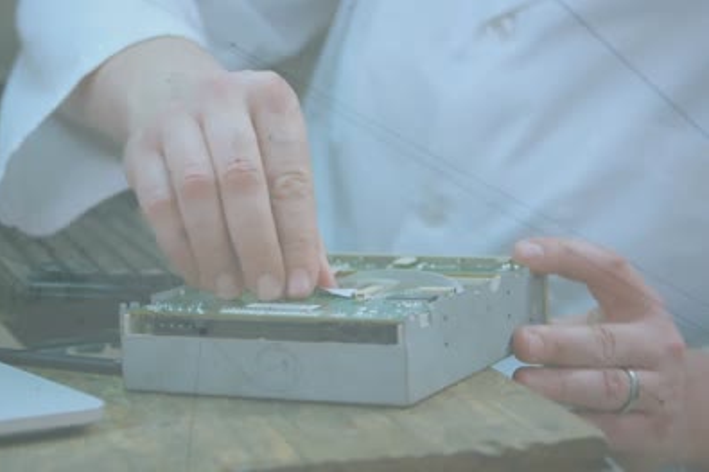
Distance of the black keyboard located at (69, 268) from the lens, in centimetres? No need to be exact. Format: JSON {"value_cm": 102}
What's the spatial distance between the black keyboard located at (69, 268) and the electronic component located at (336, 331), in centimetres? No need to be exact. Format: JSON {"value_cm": 36}
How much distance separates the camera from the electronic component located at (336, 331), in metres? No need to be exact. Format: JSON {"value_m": 0.69}
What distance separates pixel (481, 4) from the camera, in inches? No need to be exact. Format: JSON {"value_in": 32}
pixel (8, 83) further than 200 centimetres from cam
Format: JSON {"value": false}
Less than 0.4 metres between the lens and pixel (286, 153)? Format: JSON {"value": false}
